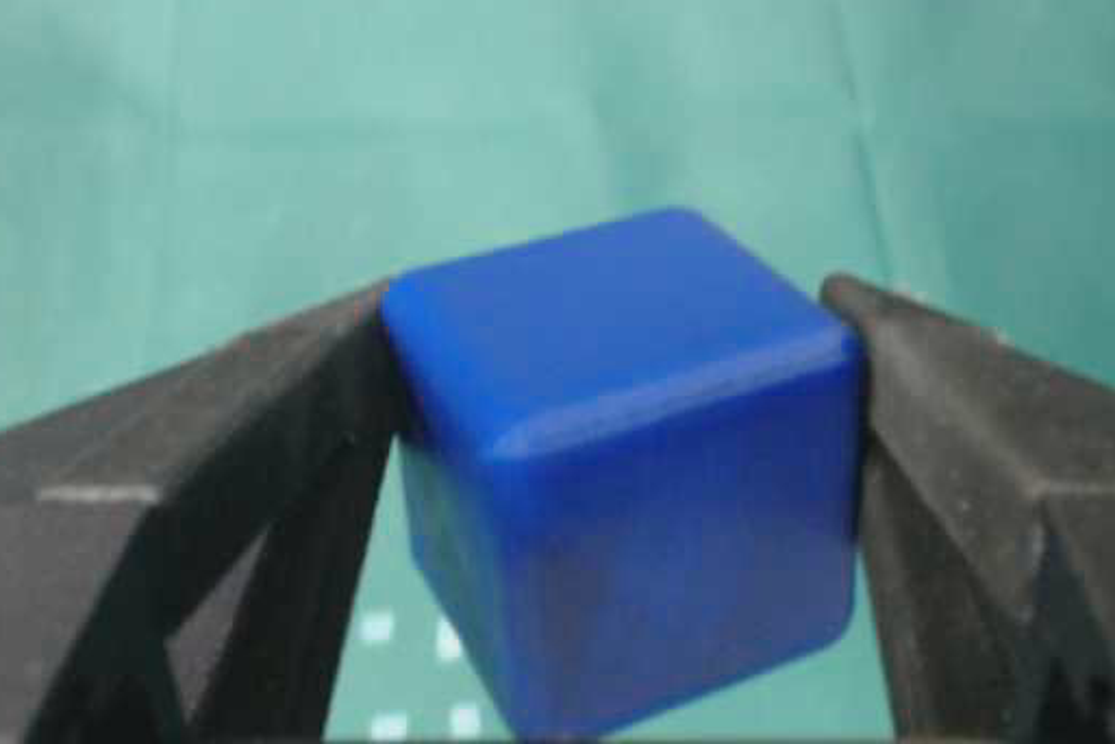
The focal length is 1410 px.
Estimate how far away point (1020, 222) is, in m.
0.470
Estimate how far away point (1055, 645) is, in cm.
9.5
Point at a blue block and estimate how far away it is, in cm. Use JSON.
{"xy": [635, 444], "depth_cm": 12.8}
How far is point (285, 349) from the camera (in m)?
0.119
